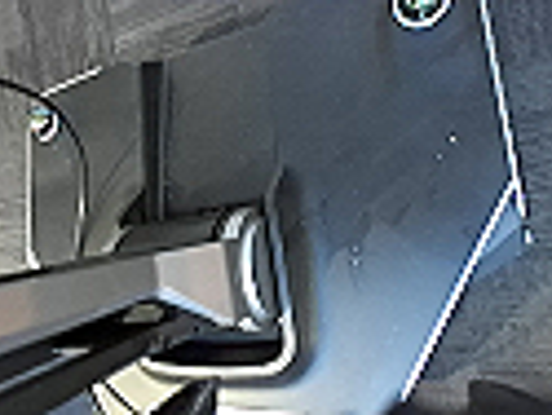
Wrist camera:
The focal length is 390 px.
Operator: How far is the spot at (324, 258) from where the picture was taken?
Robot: About 40.8 centimetres.
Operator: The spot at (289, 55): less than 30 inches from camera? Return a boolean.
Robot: True
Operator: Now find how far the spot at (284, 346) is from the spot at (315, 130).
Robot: About 23.3 centimetres.
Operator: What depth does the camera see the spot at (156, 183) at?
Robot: About 52.5 centimetres.
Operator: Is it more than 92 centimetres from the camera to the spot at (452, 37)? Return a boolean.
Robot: False
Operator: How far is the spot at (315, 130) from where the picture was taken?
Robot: About 42.4 centimetres.
